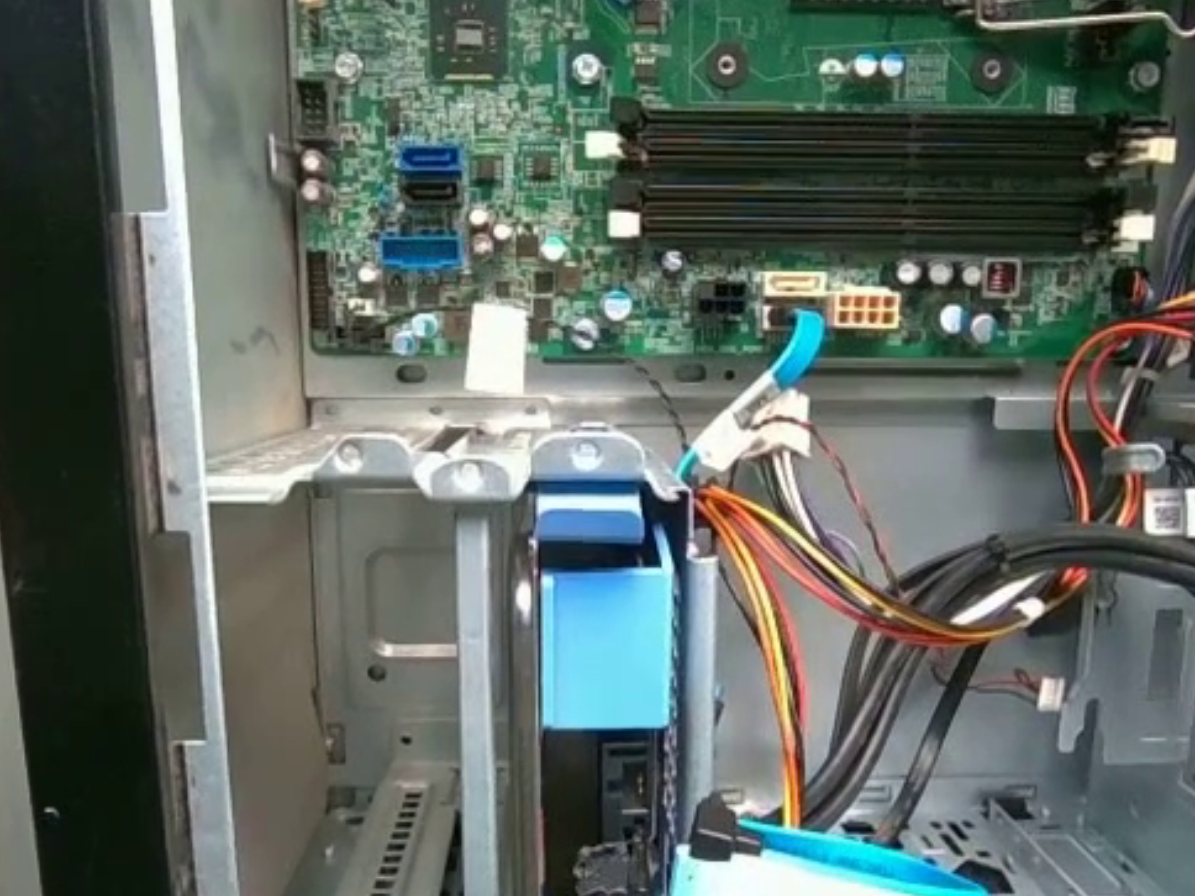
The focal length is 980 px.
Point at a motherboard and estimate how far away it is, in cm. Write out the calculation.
Position in the image: (657, 144)
Opposite edges: (295, 148), (1171, 148)
Span in pixels = 1171 - 295 = 876 px
Actual span ≈ 24.3 cm
Distance = focal length · actual span / span in pixels = 980 · 24.3 / 876 = 27.2 cm
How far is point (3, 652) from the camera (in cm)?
31.8
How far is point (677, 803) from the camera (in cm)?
17.2
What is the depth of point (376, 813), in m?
0.294
